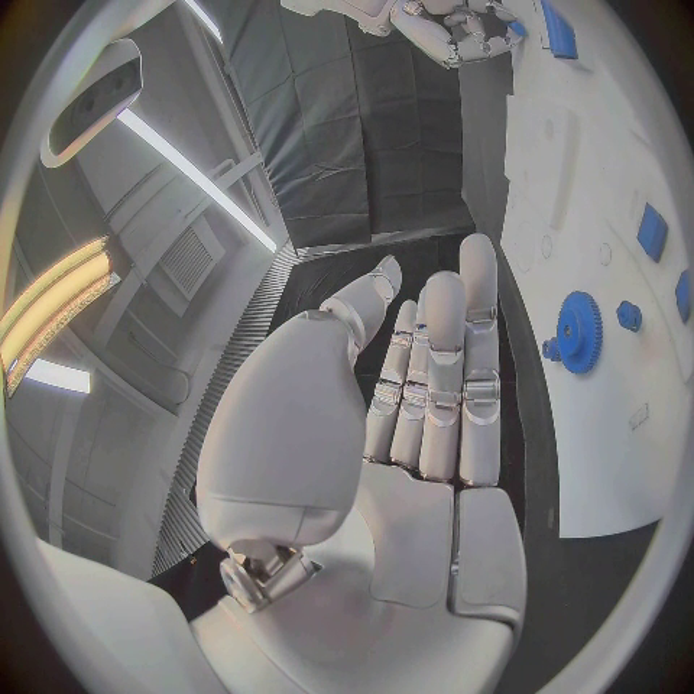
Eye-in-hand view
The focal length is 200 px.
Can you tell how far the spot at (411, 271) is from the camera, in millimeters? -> about 1006 millimeters
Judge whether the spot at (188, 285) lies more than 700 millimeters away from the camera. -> yes
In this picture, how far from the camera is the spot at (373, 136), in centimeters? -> about 79.0 centimeters
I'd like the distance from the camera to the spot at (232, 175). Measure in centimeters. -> about 166.2 centimeters
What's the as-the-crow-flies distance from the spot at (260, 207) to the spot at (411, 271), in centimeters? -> about 226.8 centimeters
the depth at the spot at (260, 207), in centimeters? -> about 221.2 centimeters
